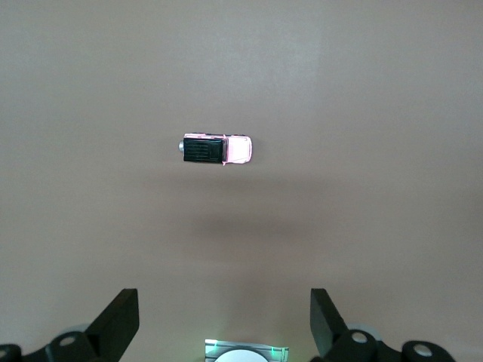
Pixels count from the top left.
(1) how long is the thing, the black roof @ (x=198, y=150)
[centimetres]
Solution: 6.8cm.
(2) What gripper opening do I need for the black roof @ (x=198, y=150) in centimetres?
Solution: 3.9cm.
(3) What's the z-distance of the black roof @ (x=198, y=150) from the camera in centimetres?
Solution: 52.2cm.
